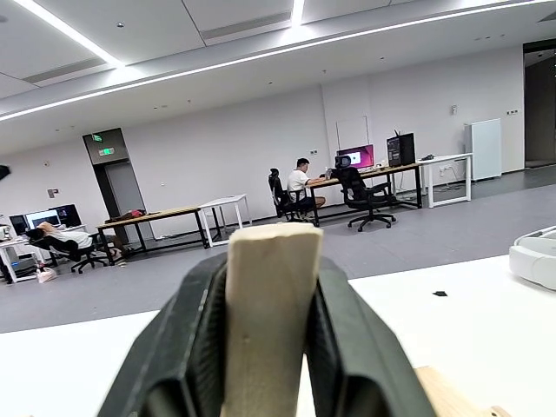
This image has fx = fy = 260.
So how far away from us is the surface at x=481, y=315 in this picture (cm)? 34.7 centimetres
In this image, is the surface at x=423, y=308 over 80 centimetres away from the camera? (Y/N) N
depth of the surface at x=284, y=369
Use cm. 7.5 centimetres
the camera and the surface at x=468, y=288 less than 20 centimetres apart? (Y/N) N
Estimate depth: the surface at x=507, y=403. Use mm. 228 millimetres
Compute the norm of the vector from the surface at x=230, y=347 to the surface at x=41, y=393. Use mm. 470 millimetres
